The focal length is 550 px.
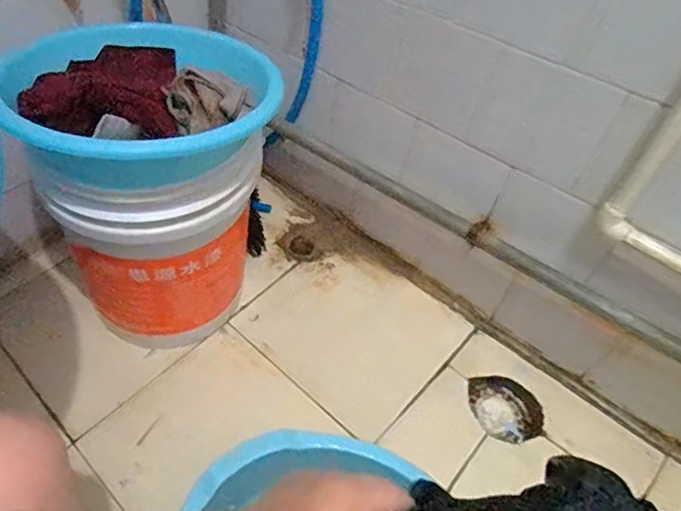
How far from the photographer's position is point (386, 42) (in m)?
0.801

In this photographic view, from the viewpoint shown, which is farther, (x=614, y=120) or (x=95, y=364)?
(x=95, y=364)

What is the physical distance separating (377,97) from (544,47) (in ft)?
0.814

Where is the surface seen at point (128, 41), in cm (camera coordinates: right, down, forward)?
(-29.9, -30.0, 71.8)

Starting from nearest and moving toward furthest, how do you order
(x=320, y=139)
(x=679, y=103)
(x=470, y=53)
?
(x=679, y=103), (x=470, y=53), (x=320, y=139)

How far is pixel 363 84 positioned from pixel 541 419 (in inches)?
22.60

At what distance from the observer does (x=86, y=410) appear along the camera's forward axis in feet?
2.590

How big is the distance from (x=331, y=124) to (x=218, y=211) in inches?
13.04

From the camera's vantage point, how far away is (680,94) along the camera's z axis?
602mm

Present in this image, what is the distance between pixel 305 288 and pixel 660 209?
518 millimetres

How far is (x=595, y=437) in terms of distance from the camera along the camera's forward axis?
35.37 inches

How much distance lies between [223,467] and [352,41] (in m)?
0.613

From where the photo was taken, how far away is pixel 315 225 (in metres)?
1.072

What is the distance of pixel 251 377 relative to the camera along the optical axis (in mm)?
877

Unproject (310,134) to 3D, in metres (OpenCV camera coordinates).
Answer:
(-0.058, -0.208, 0.938)

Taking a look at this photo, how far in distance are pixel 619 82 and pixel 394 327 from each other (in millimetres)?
482

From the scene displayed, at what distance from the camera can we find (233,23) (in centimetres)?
92.2

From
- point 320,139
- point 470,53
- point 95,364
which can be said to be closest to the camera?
point 470,53

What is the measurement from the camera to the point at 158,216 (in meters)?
0.612

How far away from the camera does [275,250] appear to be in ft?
3.353

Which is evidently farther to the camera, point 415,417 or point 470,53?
point 415,417

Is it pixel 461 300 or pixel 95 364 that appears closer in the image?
pixel 95 364

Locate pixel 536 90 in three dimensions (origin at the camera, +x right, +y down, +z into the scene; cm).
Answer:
(23.6, -20.7, 73.1)
